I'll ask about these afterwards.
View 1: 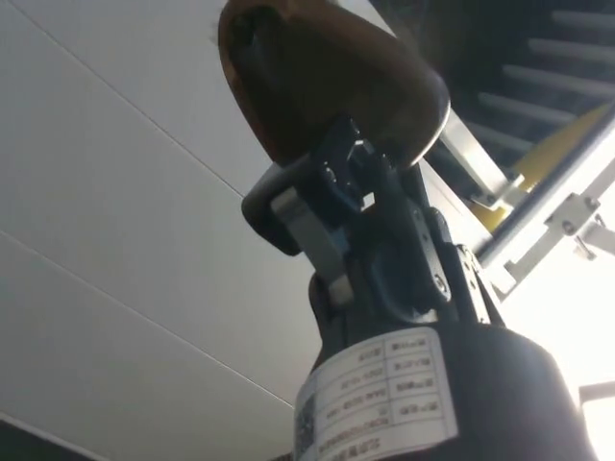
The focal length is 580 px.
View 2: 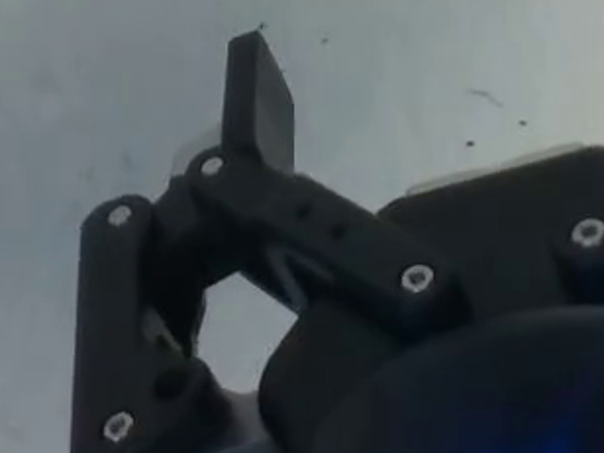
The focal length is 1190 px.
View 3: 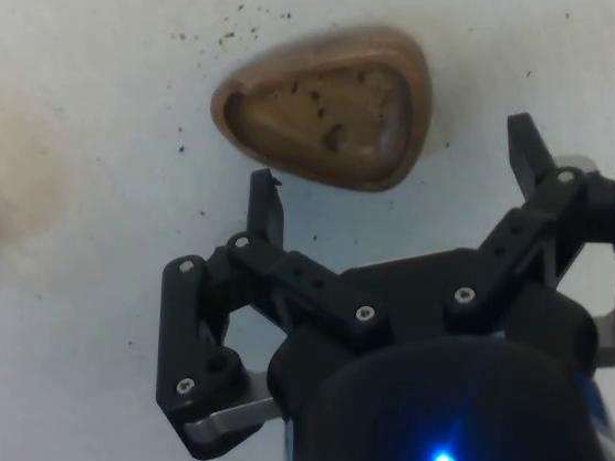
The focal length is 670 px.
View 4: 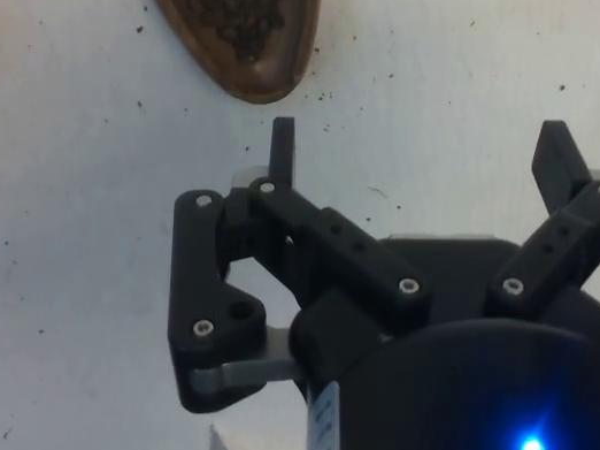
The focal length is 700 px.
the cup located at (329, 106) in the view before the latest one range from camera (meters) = 0.30
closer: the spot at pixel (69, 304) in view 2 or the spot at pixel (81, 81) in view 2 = spot at pixel (81, 81) in view 2
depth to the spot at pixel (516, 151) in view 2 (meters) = 0.44
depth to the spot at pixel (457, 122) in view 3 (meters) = 0.32
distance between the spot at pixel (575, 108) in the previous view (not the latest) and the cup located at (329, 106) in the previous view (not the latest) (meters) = 0.11
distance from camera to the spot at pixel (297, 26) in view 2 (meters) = 0.39
